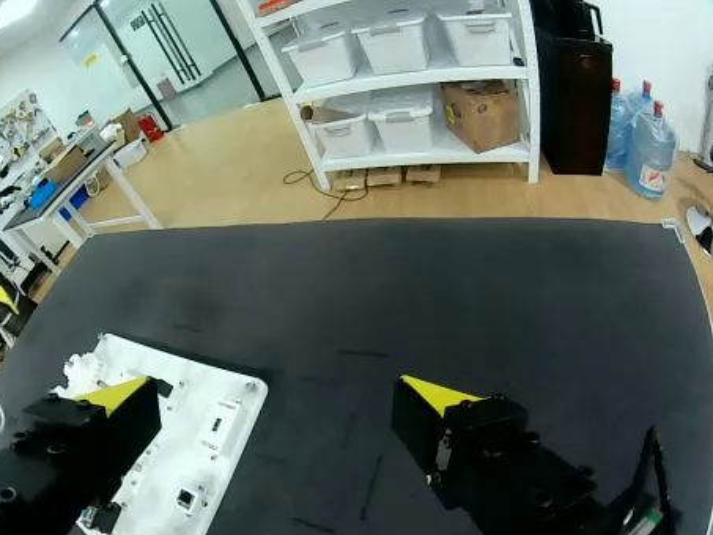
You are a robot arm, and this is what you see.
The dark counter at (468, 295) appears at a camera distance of 31 cm.
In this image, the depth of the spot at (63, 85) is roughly 225 cm.
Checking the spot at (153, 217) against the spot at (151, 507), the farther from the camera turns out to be the spot at (153, 217).
